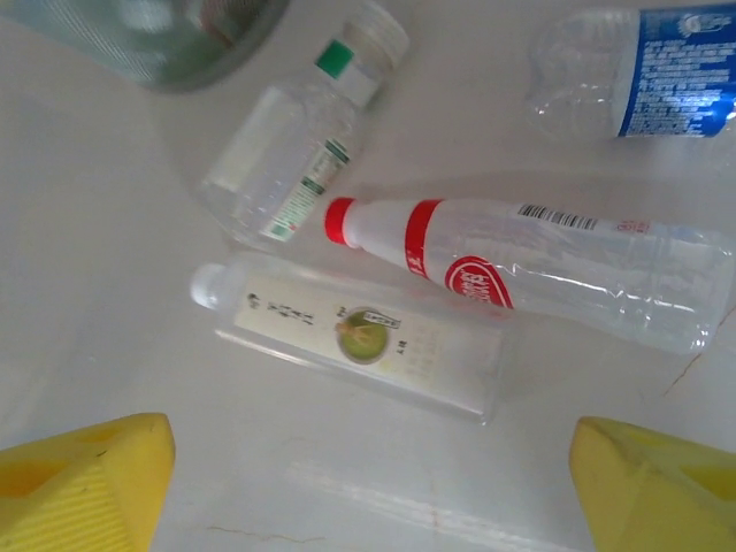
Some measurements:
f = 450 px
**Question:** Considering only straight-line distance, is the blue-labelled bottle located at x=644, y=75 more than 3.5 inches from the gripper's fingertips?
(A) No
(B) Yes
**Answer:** B

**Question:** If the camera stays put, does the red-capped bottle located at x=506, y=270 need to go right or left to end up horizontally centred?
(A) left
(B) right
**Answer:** A

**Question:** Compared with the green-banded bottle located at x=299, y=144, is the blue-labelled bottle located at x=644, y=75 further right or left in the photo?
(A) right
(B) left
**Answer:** A

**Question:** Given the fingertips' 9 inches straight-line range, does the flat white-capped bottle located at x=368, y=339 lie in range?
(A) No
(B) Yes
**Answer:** B

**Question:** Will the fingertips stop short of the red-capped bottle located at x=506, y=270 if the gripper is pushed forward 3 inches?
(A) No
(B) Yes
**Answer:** B

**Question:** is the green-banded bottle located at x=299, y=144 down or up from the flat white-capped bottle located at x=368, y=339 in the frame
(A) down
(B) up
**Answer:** B

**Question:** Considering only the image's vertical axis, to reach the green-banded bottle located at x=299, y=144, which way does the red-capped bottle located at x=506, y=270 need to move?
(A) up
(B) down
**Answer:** A

